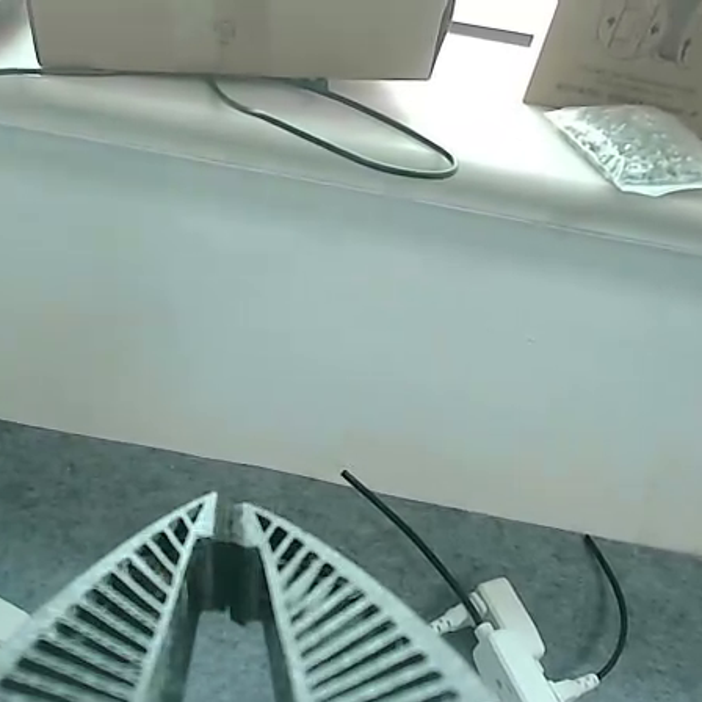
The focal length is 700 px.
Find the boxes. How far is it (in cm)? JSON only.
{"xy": [238, 32], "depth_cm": 31.1}
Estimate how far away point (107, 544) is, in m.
0.455
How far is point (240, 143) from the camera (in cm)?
31.7
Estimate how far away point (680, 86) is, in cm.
33.4
